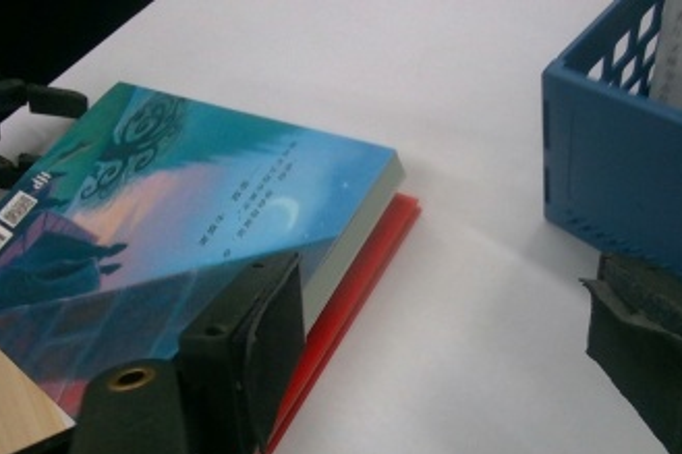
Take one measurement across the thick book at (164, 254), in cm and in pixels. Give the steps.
True size ≈ 16.8 cm
Endpoints: (39, 386), (288, 124)
Size in the image = sqrt((288 - 39)^2 + (386 - 124)^2) = 361 px
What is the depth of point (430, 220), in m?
0.239
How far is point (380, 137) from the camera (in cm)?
28.0
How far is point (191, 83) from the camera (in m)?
0.374
